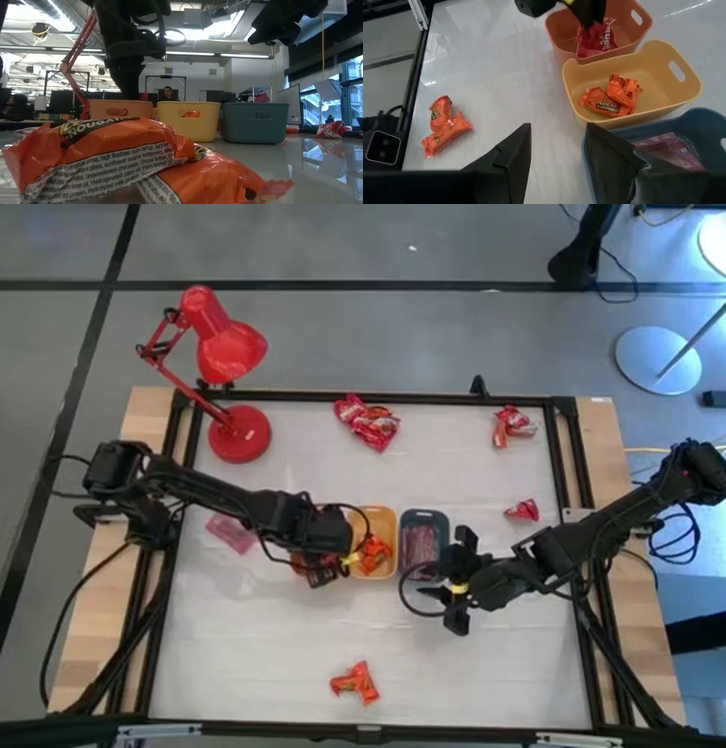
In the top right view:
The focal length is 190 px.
fingertip line-up move for the pink candy seen at (667,148): right: 14.2 centimeters / down: 7.8 centimeters
sideways and up-down end effector shift to the orange tray seen at (595,37): right: 7.8 centimeters / up: 4.9 centimeters
fingers to the orange tray seen at (595,37) forward along the gripper's axis: 24.0 centimeters
lateral correction for the yellow tray seen at (680,85): right: 16.8 centimeters
